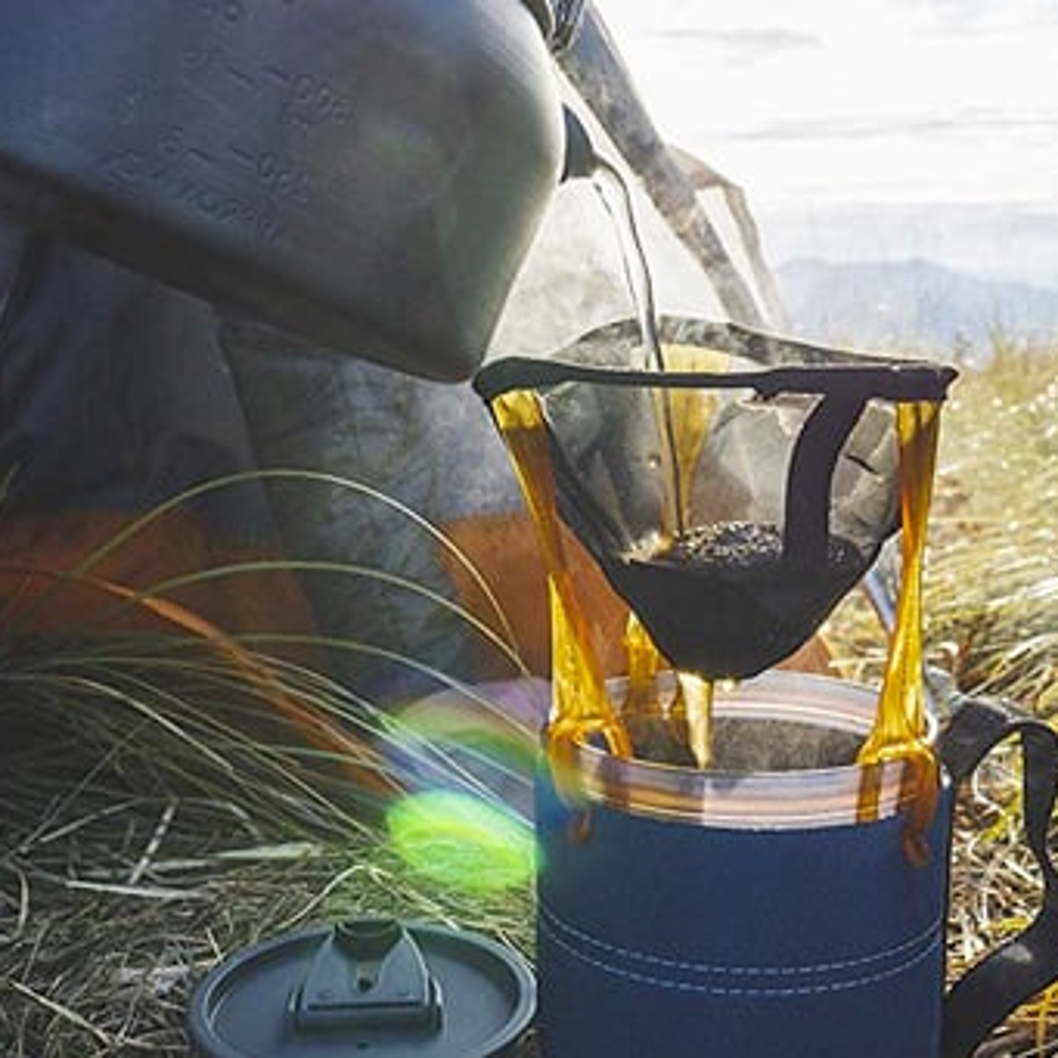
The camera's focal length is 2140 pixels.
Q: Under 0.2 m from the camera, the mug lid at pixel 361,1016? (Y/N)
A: N
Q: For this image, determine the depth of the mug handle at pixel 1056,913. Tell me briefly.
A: It's about 0.498 m away.
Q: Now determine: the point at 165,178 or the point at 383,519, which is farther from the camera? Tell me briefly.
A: Farther: the point at 383,519
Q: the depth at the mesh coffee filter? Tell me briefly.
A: 0.502 m.
